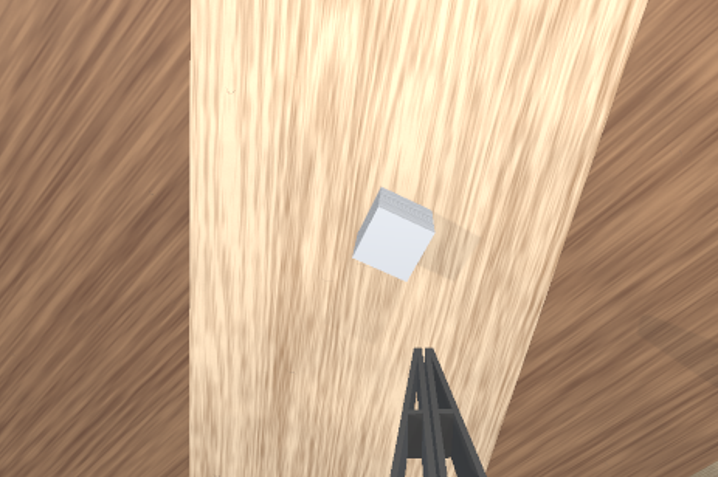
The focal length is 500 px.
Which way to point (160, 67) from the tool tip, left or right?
For point (160, 67), it's left.
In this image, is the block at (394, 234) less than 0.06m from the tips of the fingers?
No.
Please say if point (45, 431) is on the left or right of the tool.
left
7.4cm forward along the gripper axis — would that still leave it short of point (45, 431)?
Yes.
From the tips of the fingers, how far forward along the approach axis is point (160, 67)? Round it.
Approximately 0.15m.
